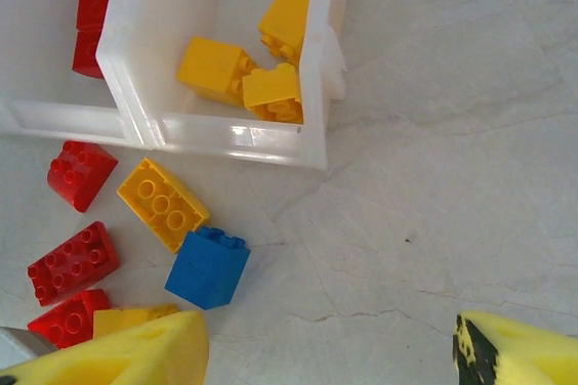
Input: Picture-wise, does getting the yellow brick at [212, 69] to the yellow lego at [160, 200] require moving it down or up?
Output: down
Input: answer left or right: which way must the yellow lego at [160, 200] move to be horizontally centred in the image?
Output: right
Input: in the photo, does the blue brick at [210, 261] have to go down or up to get to the yellow brick at [212, 69]?
Output: up
Input: Which horizontal side of the yellow brick at [212, 69] does the robot's hand occupy in the photo?
Output: right
Input: Would the gripper be moving toward the blue brick at [210, 261] if it traveled left? True or false?
Output: true
